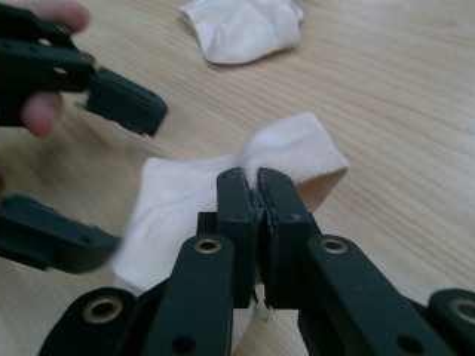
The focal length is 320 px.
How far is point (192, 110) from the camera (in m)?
0.209
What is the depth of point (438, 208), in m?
0.152
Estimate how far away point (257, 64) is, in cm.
22.7
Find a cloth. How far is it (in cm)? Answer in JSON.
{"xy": [245, 28], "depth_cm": 22.6}
